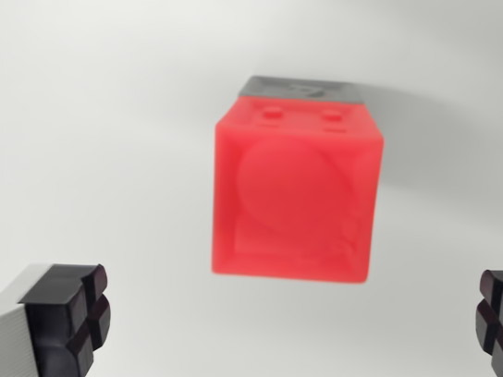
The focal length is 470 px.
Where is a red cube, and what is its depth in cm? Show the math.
Position in the image: (299, 141)
Edges: (216, 173), (376, 185)
Apparent size = sqrt((376 - 216)**2 + (185 - 173)**2) = 160 px
True size ~ 5.3 cm
Depth = focal length * true size / apparent size = 470 * 5.3 / 160 = 15.6 cm
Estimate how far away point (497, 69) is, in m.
0.249
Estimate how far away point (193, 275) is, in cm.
28.5
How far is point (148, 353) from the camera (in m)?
0.301
